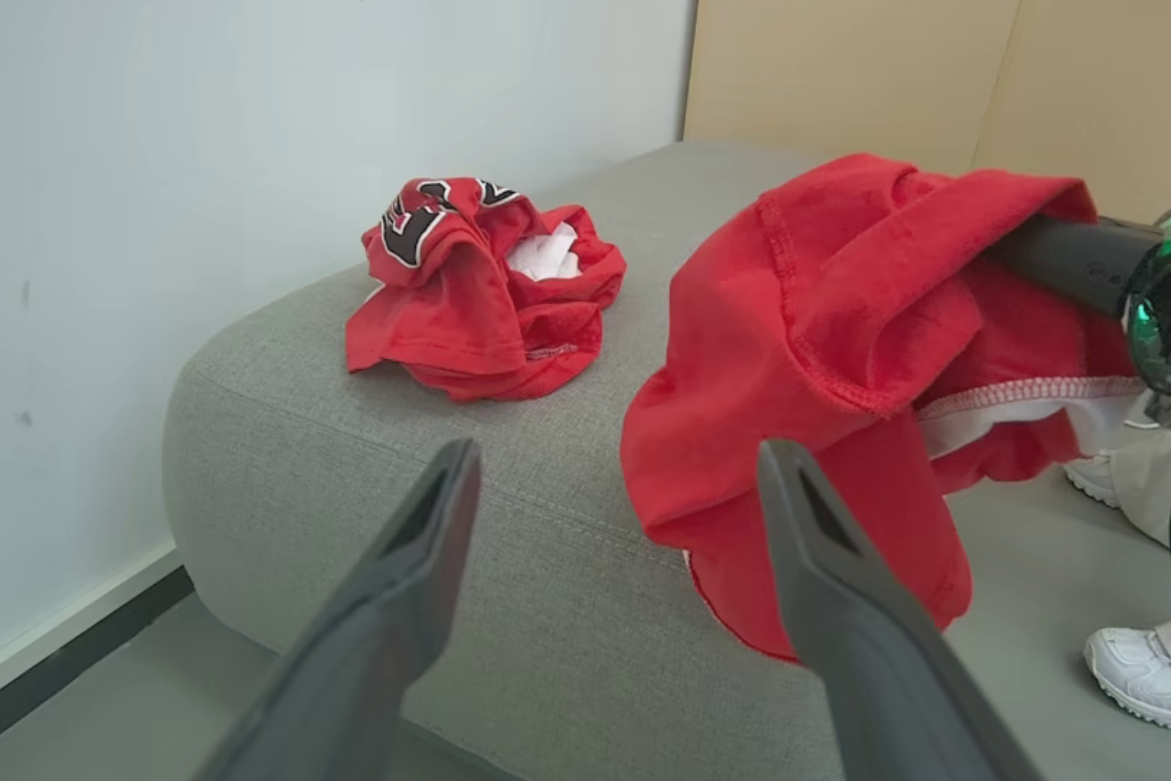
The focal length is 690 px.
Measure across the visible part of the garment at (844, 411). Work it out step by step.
True size ≈ 18.8 cm
Edge pixels: (698, 589), (1039, 177)
Size in the image = sqrt((1039 - 698)^2 + (589 - 177)^2) = 535 px
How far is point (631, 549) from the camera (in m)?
0.392
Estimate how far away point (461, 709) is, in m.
0.472
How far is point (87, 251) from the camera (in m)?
0.527
